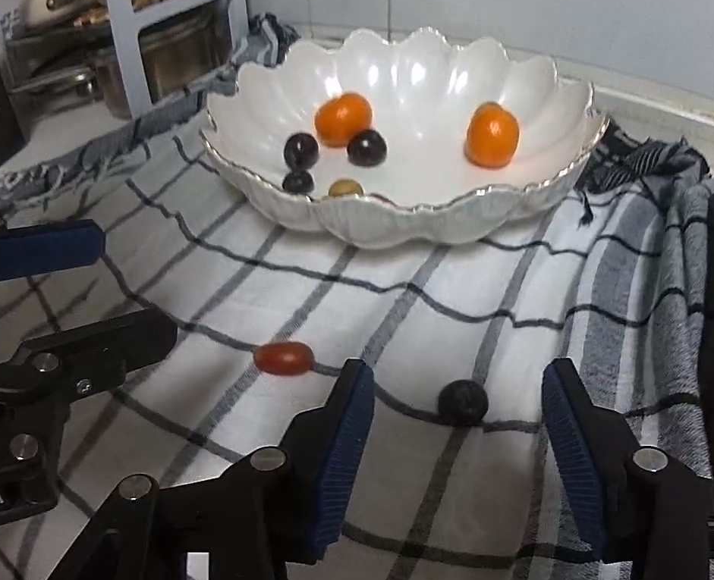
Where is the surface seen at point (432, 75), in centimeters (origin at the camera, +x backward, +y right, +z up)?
(-39.4, 6.4, 19.6)

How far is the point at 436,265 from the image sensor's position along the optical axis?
0.875 ft

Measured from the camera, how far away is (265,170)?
1.073ft

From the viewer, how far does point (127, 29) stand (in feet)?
1.175

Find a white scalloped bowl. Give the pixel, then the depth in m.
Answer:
(527,193), 0.222 m

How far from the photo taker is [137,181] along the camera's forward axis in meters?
0.365

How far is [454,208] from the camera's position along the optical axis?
0.687 feet

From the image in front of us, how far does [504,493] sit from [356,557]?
2.59 inches

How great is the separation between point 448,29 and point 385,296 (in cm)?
30.5

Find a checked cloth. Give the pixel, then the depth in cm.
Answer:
(209, 299), 26.9 cm

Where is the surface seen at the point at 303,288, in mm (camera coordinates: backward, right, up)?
(-269, -31, 1)

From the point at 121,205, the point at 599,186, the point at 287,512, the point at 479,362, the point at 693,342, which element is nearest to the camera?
the point at 287,512

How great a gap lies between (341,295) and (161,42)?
1.185 feet

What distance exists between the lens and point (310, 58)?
0.383 m

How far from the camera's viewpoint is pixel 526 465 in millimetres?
180

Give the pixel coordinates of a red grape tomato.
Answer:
(282, 358)

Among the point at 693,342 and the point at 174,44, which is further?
the point at 174,44

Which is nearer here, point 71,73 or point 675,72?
point 675,72

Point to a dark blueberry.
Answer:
(463, 399)

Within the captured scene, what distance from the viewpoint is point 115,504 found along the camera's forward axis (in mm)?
71

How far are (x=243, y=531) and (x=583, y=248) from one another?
267 mm
